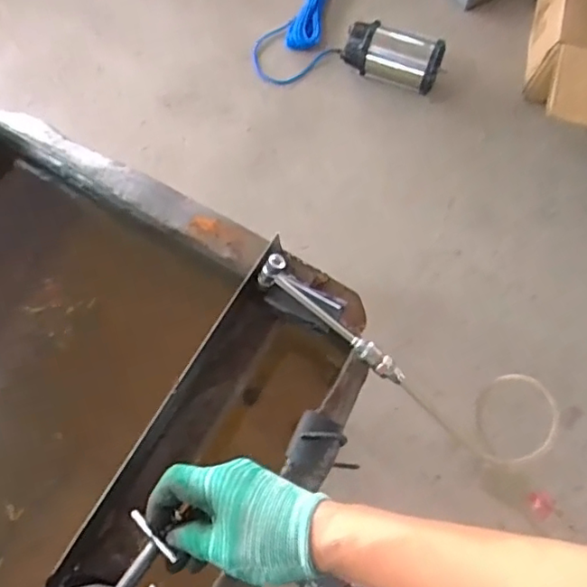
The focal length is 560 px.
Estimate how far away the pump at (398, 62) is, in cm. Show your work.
Edge pixels: (346, 39), (440, 69)
Actual span ≈ 26.2 cm
Span in pixels = sqrt((440 - 346)^2 + (69 - 39)^2) = 99 px
Depth = focal length * actual span / span in pixels = 560 * 26.2 / 99 = 148.2 cm
